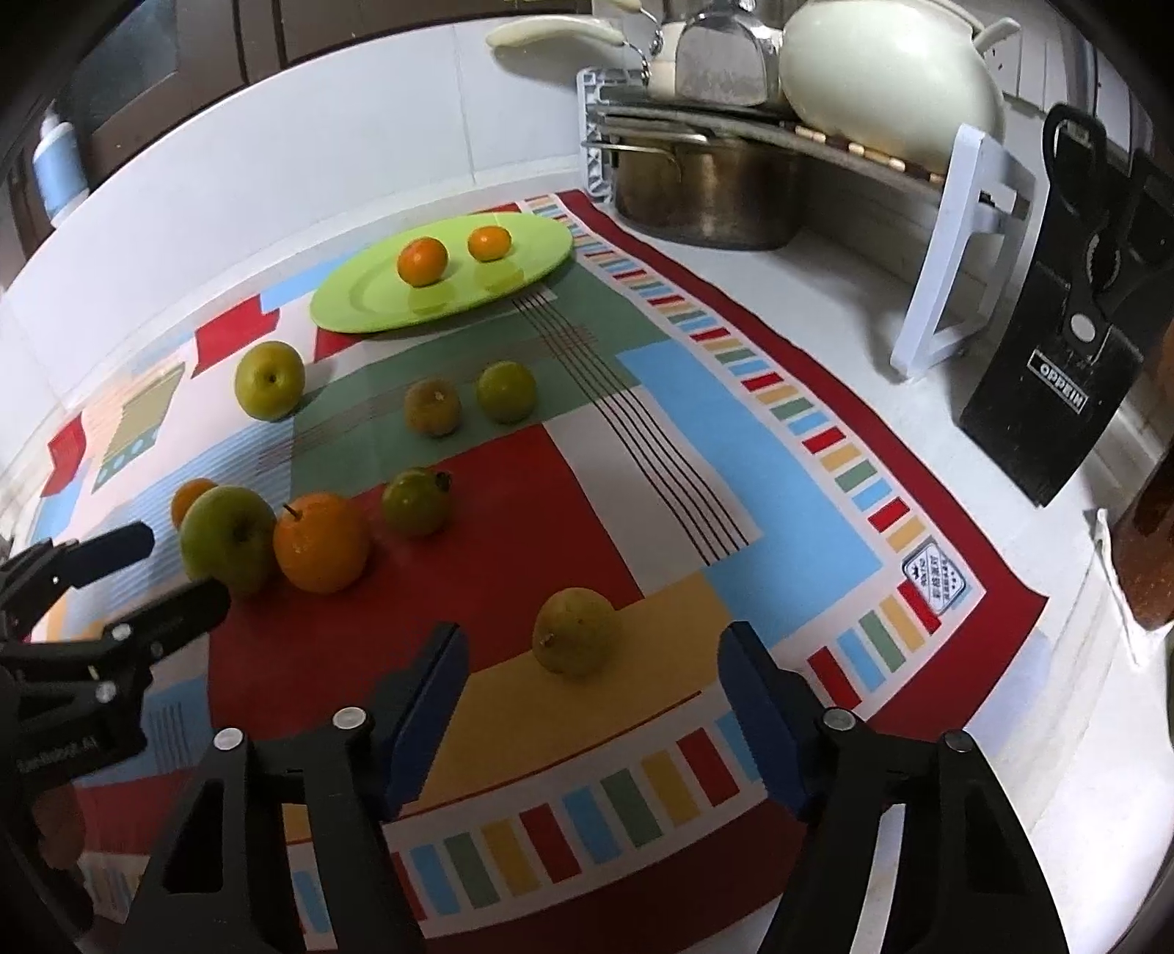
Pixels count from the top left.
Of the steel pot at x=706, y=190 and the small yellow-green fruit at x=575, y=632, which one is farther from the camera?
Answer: The steel pot.
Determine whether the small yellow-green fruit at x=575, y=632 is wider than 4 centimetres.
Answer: No.
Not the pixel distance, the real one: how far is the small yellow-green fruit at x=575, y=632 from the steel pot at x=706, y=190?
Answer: 35.5 centimetres.
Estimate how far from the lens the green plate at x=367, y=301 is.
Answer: 30.2 centimetres.
